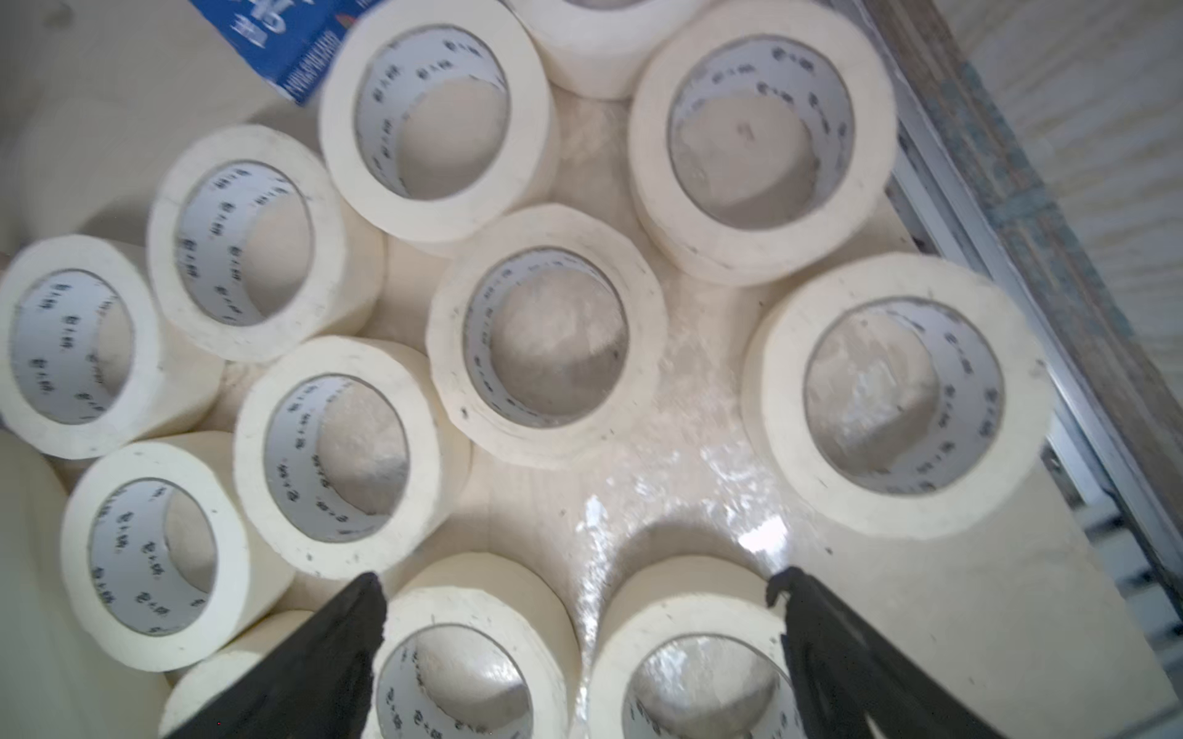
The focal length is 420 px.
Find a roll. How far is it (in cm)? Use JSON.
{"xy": [248, 167], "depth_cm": 22.0}
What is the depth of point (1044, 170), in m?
0.210
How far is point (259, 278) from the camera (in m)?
0.255
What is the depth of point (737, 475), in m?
0.223
